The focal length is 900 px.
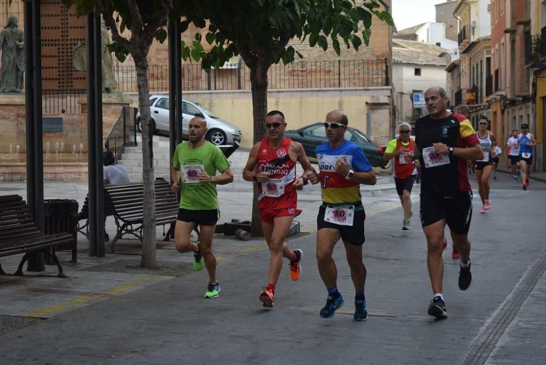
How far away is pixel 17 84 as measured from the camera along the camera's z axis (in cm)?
2614

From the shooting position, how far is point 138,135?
97.4 ft

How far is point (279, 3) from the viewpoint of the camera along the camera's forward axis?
413 inches

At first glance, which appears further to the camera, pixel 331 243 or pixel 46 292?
pixel 46 292

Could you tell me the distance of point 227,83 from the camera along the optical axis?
125ft

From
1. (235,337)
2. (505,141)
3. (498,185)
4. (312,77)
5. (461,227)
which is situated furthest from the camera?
(505,141)

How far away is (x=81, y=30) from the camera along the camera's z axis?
38.3ft

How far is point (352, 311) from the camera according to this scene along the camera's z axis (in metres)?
7.60

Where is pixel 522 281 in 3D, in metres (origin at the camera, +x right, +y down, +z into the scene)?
(2.58, 1.03, 9.27)

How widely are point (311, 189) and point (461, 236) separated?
16378mm

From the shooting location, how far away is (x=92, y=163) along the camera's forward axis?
10922 mm

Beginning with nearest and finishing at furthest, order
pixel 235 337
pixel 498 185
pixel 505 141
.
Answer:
1. pixel 235 337
2. pixel 498 185
3. pixel 505 141

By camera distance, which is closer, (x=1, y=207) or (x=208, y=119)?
(x=1, y=207)

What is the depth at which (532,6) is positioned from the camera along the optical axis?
137ft

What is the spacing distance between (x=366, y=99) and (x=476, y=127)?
123ft

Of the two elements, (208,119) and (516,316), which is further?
(208,119)

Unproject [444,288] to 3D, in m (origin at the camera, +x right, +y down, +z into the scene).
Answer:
(1.68, 1.04, 8.81)

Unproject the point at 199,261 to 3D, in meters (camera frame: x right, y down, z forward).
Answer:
(-0.73, 0.78, 8.88)

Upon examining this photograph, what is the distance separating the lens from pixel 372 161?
2847cm

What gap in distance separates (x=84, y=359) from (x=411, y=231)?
29.4ft

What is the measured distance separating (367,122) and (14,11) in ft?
45.1

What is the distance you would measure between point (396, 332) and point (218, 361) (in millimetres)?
1589

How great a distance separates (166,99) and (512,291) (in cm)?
2245
